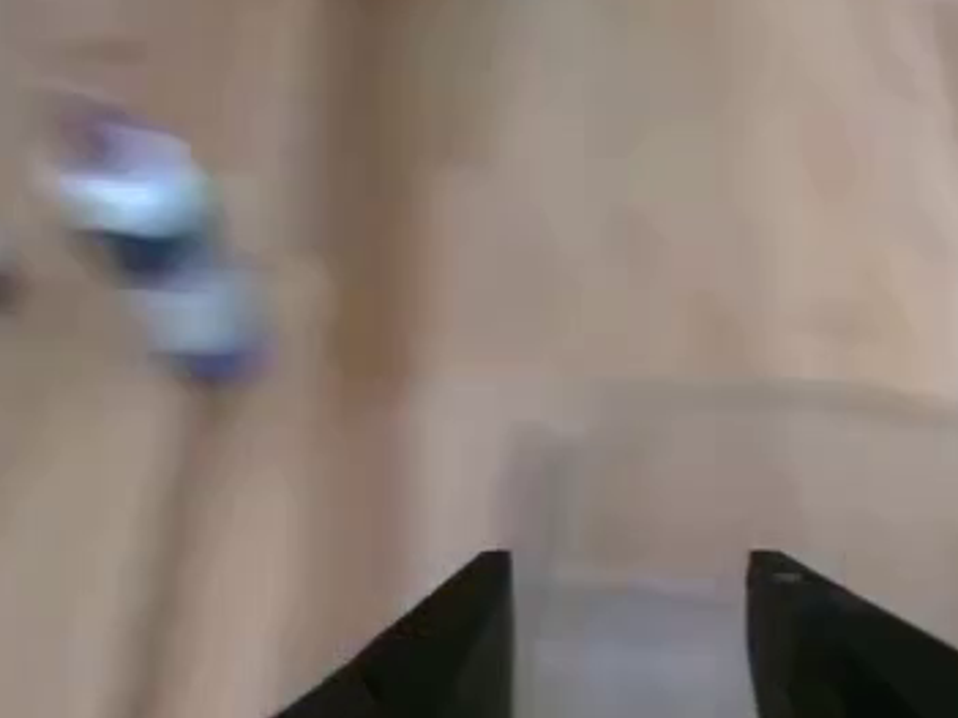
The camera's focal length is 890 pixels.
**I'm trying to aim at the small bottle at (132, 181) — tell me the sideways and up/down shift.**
Shift 123 mm left and 36 mm up.

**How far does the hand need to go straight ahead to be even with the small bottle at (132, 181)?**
About 146 mm.

